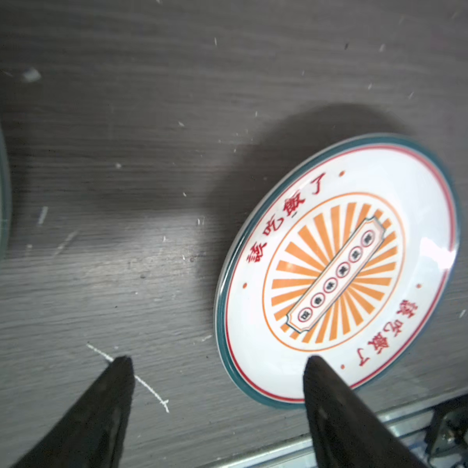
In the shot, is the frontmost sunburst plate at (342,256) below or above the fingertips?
above
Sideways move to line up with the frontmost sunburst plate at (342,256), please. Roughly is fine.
right by 8 centimetres
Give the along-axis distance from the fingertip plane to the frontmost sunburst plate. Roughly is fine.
8 centimetres
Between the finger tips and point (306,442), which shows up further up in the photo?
the finger tips
